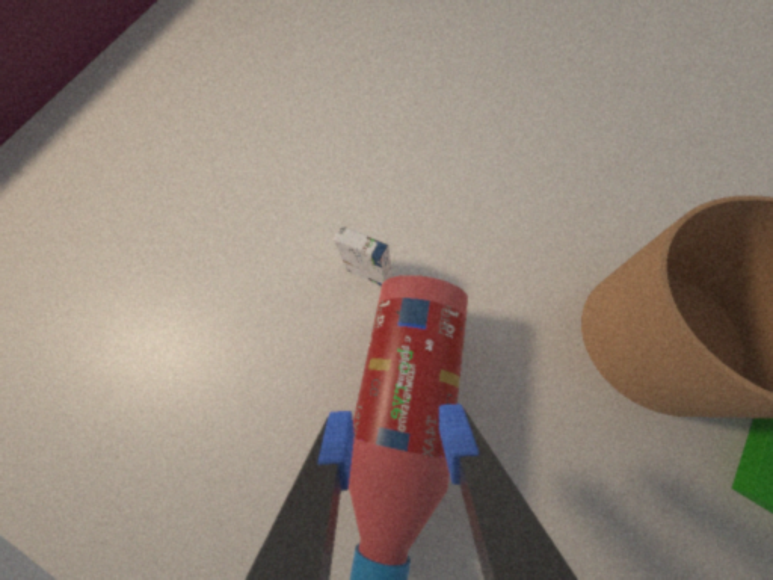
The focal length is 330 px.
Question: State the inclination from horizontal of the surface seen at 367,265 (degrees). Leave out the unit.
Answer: 90

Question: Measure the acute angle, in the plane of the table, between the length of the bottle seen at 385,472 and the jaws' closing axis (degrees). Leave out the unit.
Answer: 76

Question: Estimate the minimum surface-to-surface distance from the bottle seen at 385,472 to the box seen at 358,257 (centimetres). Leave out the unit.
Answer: 1.1

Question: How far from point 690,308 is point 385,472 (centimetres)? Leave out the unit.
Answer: 24.5

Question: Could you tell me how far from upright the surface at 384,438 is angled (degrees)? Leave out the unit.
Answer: 75

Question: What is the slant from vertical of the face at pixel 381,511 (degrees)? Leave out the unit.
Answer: 61

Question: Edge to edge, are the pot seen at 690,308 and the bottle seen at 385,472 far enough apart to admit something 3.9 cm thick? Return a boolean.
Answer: true

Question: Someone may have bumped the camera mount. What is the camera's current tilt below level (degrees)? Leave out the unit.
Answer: 68

